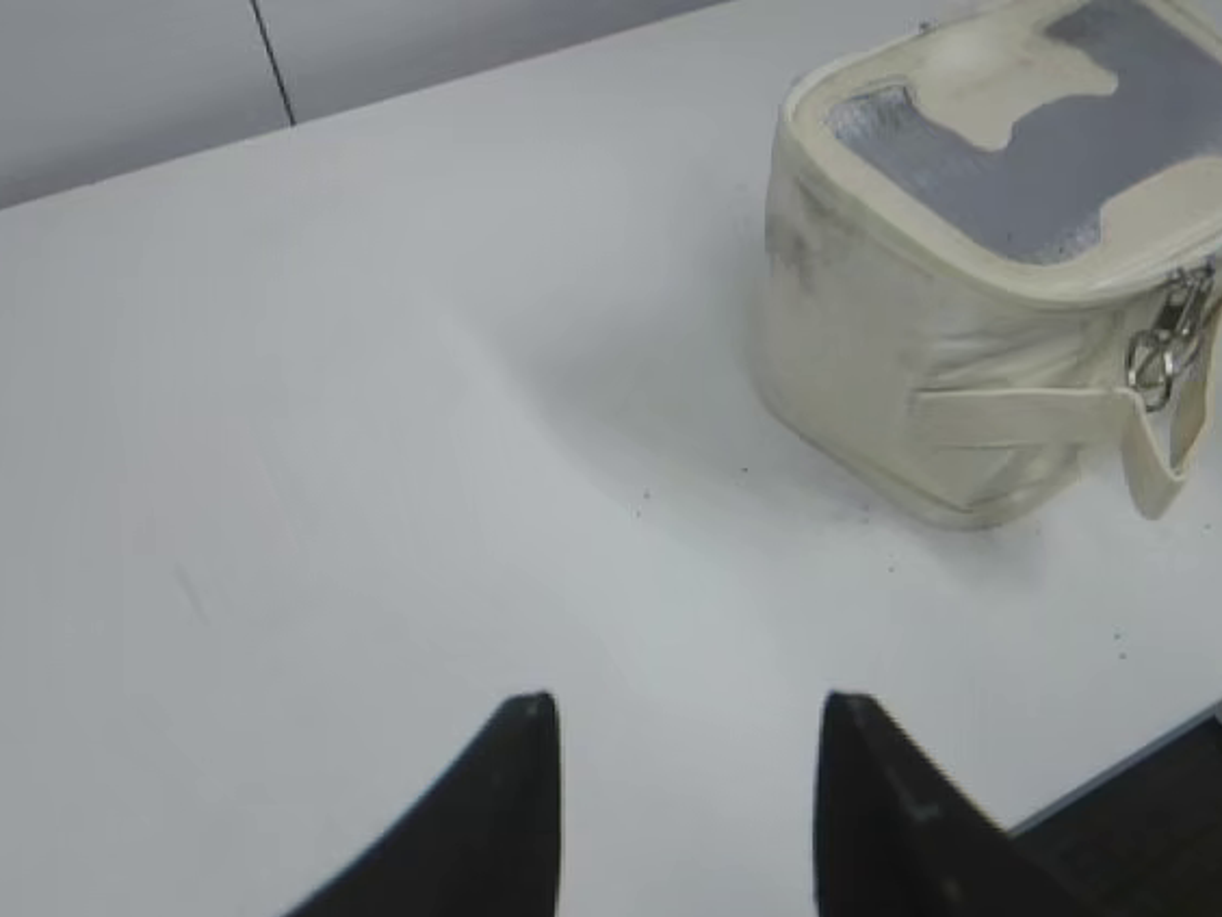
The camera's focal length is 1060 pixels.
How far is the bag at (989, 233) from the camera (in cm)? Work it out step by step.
Physical size: about 17.8 cm
Edges: (773, 140), (1217, 331)
Size in the image = sqrt((1217 - 773)^2 + (331 - 140)^2) = 483 px
Depth = focal length * physical size / size in the image = 1060 * 17.8 / 483 = 39.1 cm
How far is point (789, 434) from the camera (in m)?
0.48
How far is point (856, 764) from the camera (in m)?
0.10
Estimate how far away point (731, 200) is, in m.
0.60
